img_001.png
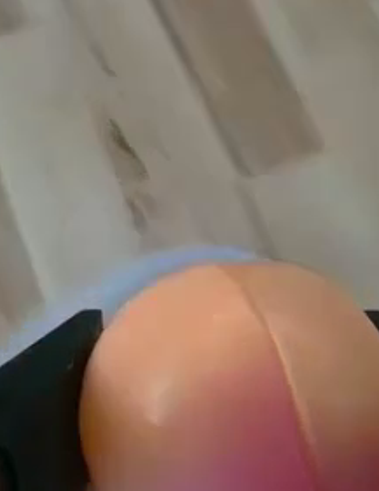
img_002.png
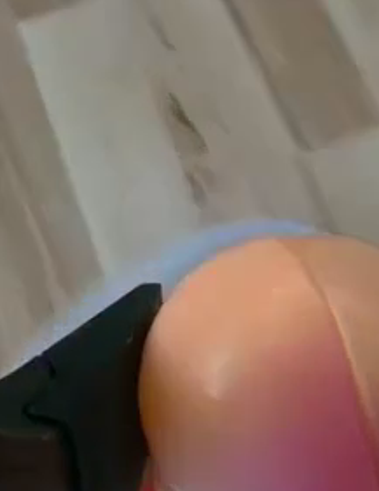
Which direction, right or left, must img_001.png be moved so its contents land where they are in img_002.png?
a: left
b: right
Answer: b: right
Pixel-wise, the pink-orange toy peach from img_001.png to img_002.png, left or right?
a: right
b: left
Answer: a: right
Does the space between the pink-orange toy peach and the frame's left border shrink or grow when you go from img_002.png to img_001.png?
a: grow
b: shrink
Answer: b: shrink
